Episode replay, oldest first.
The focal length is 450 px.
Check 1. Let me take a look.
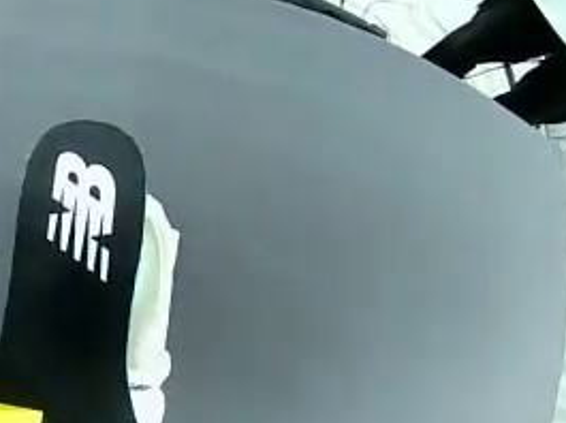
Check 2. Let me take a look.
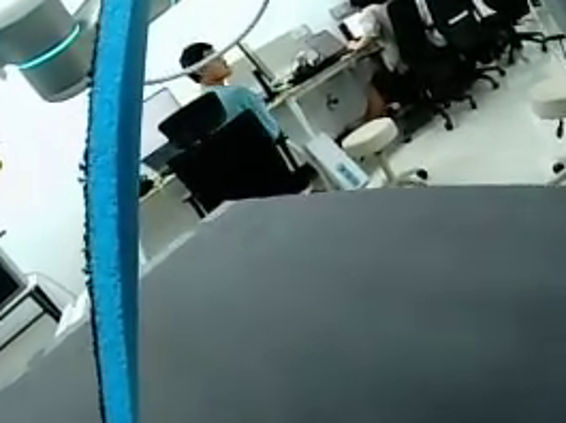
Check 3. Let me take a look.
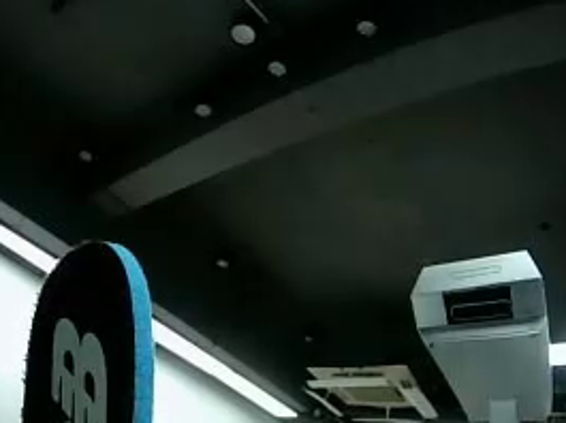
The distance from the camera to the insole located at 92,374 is one hundred nineteen millimetres.
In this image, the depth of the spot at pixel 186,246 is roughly three thousand seven hundred eighty-five millimetres.
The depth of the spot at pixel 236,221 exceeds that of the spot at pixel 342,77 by one thousand five hundred seventy-nine millimetres.
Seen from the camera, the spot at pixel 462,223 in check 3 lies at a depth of two thousand eight hundred seventy-two millimetres.
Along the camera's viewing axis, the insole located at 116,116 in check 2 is sixty-six millimetres out.
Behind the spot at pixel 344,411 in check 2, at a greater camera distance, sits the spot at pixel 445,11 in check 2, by two thousand nine hundred sixty-six millimetres.
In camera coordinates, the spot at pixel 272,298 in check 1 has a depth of four hundred eighty-two millimetres.
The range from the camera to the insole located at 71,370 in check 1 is one hundred sixty millimetres.
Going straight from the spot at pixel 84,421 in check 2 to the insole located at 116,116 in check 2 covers four hundred eighty-one millimetres.
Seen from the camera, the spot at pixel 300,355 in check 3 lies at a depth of four thousand five hundred ninety-two millimetres.
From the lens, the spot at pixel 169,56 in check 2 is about three thousand two hundred thirty-one millimetres away.
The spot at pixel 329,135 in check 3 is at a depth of two thousand six hundred sixty-seven millimetres.
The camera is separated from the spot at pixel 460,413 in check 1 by five hundred forty-three millimetres.
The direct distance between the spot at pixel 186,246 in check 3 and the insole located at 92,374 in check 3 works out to three thousand seven hundred fifty-three millimetres.
